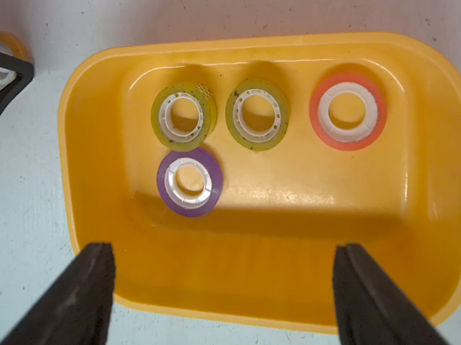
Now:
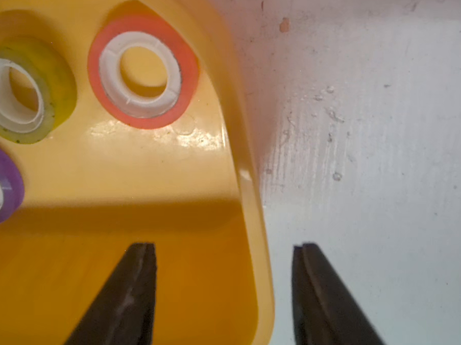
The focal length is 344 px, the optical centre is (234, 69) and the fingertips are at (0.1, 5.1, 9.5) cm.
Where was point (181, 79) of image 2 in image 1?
[377, 118]
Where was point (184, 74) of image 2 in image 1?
[380, 114]
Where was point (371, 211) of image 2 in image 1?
out of view
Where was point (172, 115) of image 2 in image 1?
[365, 143]
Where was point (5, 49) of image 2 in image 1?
[261, 84]
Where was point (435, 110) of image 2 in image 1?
out of view
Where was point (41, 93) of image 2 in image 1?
[279, 115]
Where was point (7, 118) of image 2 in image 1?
[245, 131]
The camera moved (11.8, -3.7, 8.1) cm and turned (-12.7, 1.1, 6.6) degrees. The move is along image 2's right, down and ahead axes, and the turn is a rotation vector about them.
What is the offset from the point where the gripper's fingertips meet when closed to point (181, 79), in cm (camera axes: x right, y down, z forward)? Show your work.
Same point in image 1: (377, 118)
Lens distortion: small
Without the rotation = (377, 118) rotated by (12.7, -1.1, -6.6) degrees = (369, 25)
Shift in x = 369 − 181 = 188 px
Pixels from centre = 369 − 234 = 135 px
Depth = (focal length × move right − pixels from centre × move ahead) ÷ shift = (344 × 11.8 − 135 × 8.1) ÷ 188 = (4059.2 − 1093.5) ÷ 188 = 2965.7 ÷ 188 = 15.8 cm
Right of the camera = (x − centre x) × depth ÷ focal length = (181 − 234) × 15.8 ÷ 344 = -2.4 cm
Down from the camera = (y − centre y) × depth ÷ focal length = (79 − 69) × 15.8 ÷ 344 = 0.5 cm
Offset = (right, down, depth) − fingertips = (-2.4, 0.5, 15.8) − (0.1, 5.1, 9.5) = (-2.5, -4.6, 6.3) cm
Would the fingertips close on that exact spot? no
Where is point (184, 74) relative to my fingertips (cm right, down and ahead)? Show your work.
Same point in image 1: (380, 114)
Lens distortion: small
Without the rotation = (380, 114) rotated by (12.7, -1.1, -6.6) degrees = (372, 21)
Shift in x = 372 − 184 = 188 px
Pixels from centre = 372 − 234 = 138 px
Depth = (focal length × move right − pixels from centre × move ahead) ÷ shift = (344 × 11.8 − 138 × 8.1) ÷ 188 = (4059.2 − 1117.8) ÷ 188 = 2941.4 ÷ 188 = 15.6 cm
Right of the camera = (x − centre x) × depth ÷ focal length = (184 − 234) × 15.6 ÷ 344 = -2.3 cm
Down from the camera = (y − centre y) × depth ÷ focal length = (74 − 69) × 15.6 ÷ 344 = 0.2 cm
Offset = (right, down, depth) − fingertips = (-2.3, 0.2, 15.6) − (0.1, 5.1, 9.5) = (-2.4, -4.9, 6.1) cm
Would the fingertips close on that exact spot? no
